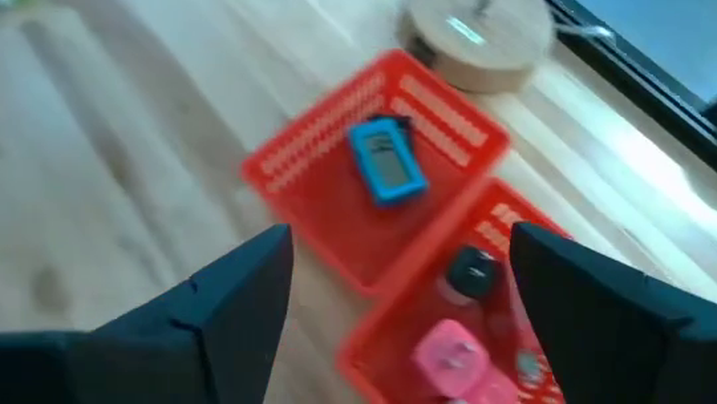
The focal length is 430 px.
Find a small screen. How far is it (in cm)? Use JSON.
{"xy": [388, 158], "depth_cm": 29.7}
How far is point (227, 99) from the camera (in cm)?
34.4
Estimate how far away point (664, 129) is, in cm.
38.9
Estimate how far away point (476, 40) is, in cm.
36.9
